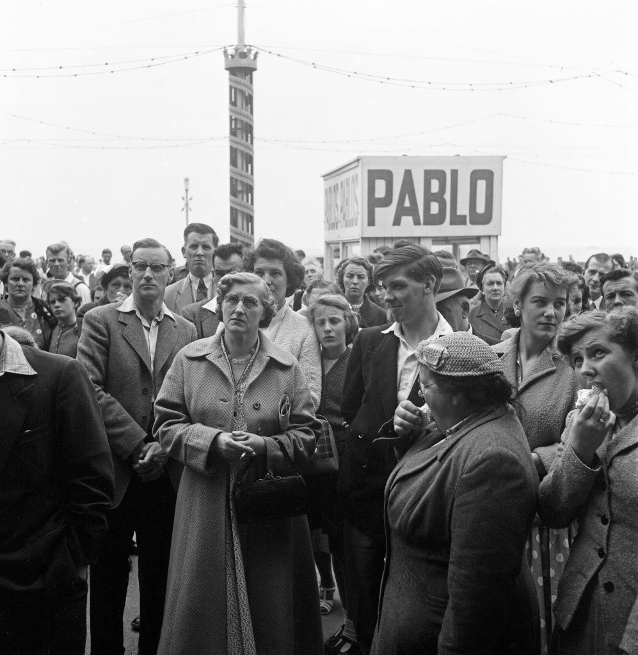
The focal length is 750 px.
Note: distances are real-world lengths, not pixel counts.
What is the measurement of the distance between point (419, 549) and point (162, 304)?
2.48 m

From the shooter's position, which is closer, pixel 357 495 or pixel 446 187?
pixel 357 495

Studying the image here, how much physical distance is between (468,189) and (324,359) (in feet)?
36.9

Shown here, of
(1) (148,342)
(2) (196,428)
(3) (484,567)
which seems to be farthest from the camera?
(1) (148,342)

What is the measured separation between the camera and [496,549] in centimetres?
227

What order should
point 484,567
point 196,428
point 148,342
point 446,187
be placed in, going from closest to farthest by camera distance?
1. point 484,567
2. point 196,428
3. point 148,342
4. point 446,187

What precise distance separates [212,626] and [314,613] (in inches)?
21.4

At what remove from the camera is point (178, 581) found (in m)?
3.47

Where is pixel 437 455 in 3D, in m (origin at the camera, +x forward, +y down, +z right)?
(2.49, 0.42, 0.39)

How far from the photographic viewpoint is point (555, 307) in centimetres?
360

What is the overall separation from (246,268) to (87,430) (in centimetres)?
210

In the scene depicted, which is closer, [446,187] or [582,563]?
[582,563]

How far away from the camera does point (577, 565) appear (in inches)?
99.6

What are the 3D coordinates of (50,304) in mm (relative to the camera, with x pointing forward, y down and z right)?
(6527, -202, -2326)

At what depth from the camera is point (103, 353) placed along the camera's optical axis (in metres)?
4.13

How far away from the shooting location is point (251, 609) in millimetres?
3496

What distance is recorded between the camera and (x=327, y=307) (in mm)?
4598

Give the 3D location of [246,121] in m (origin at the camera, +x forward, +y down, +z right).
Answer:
(19.83, -5.41, -1.90)

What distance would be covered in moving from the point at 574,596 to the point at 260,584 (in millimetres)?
1541

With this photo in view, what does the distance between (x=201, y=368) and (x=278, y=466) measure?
2.02 feet

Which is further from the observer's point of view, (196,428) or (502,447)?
(196,428)

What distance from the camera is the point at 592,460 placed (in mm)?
2500

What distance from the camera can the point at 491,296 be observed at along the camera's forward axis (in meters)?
7.33
